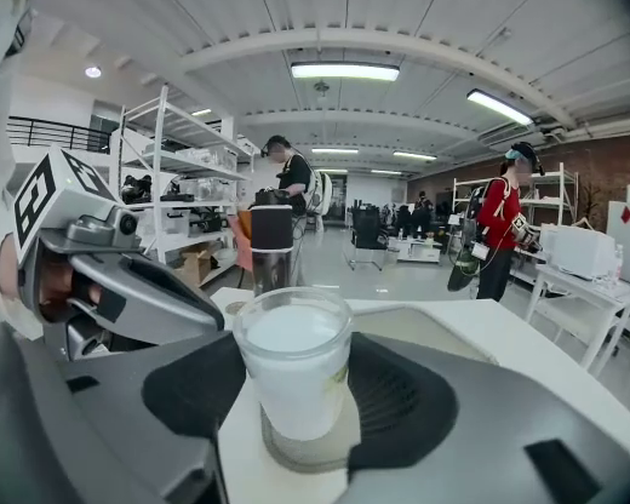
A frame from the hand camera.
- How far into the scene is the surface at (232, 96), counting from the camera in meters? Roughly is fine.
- 2.4 m
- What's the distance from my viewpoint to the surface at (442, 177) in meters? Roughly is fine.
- 4.8 m
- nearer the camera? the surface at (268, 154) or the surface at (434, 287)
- The surface at (268, 154)
